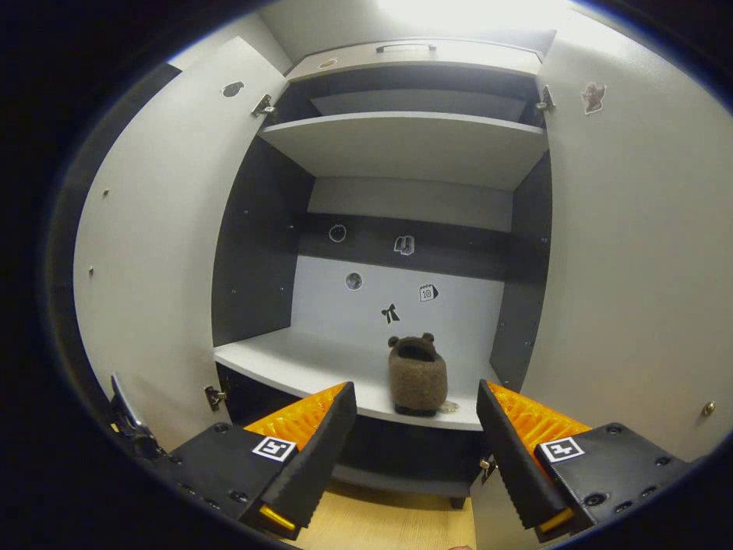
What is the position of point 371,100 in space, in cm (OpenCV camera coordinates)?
(-1.6, -43.2, 42.0)

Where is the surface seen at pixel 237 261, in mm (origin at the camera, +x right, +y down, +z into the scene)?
(-235, -28, 405)

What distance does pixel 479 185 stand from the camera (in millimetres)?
479

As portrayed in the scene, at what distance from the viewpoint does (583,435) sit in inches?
1.77

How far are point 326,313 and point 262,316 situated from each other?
0.516 feet

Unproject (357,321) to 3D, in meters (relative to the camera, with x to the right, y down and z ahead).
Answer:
(-0.024, 0.119, 0.561)

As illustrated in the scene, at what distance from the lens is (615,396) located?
7.6 cm

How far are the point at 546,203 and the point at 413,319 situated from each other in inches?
14.63

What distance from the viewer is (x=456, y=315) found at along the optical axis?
49.4 cm

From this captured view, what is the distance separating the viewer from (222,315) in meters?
0.380

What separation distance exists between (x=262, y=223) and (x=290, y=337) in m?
0.278

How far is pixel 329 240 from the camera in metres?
0.585

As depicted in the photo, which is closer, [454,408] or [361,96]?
[454,408]

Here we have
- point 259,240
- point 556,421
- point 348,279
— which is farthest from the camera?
point 348,279

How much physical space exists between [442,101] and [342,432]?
59.1 cm

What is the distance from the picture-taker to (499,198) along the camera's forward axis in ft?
1.539

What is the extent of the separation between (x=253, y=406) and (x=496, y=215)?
0.702 m

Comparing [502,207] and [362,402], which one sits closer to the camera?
[362,402]

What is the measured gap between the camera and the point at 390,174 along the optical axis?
520 mm

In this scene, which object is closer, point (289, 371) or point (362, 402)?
point (362, 402)

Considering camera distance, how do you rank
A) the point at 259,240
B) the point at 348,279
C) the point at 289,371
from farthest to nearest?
the point at 348,279 → the point at 259,240 → the point at 289,371

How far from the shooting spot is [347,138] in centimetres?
37.5

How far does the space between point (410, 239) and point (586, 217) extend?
0.394m
